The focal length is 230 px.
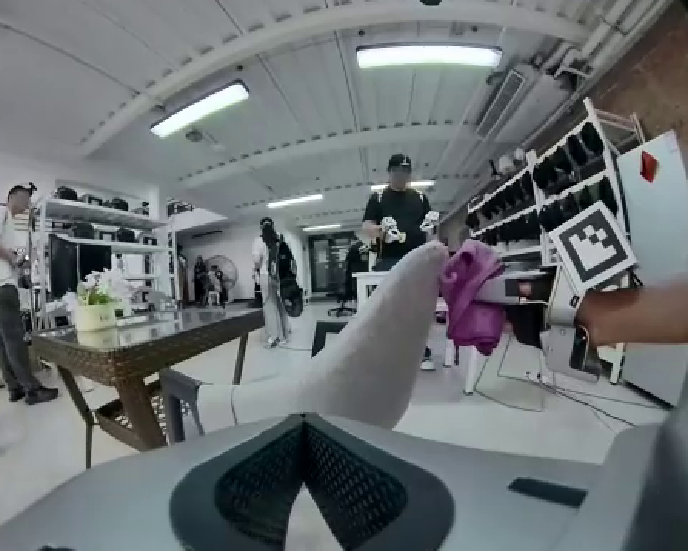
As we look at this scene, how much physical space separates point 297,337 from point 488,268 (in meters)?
3.098

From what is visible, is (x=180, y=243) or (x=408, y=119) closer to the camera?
(x=408, y=119)

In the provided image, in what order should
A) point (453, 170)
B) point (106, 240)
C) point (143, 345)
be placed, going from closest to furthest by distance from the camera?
point (143, 345)
point (106, 240)
point (453, 170)

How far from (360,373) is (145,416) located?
503mm

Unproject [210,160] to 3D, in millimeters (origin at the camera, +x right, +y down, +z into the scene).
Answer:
(-2184, -2021, 3346)

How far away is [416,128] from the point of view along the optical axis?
126.57 inches

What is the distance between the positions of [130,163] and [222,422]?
4544 millimetres

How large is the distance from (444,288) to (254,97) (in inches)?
121.15

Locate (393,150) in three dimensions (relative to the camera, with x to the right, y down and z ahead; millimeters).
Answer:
(904, -2189, 3896)

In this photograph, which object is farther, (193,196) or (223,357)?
(193,196)

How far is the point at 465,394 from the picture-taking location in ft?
4.613

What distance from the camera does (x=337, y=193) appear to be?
18.612ft

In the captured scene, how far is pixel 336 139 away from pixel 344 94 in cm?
89.2

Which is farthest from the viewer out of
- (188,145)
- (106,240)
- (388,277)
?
(188,145)

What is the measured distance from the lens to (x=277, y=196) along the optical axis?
17.590ft

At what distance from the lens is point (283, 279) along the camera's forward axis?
109.03 inches

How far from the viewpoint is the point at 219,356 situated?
7.478 feet

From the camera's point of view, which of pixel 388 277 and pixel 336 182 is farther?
pixel 336 182

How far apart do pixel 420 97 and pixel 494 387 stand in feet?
10.554

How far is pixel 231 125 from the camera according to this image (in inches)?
104.04

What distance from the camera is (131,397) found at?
0.313m

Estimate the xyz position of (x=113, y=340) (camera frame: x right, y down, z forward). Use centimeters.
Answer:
(-47.0, 12.8, 32.1)

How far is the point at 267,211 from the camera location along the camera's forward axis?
5.498 metres
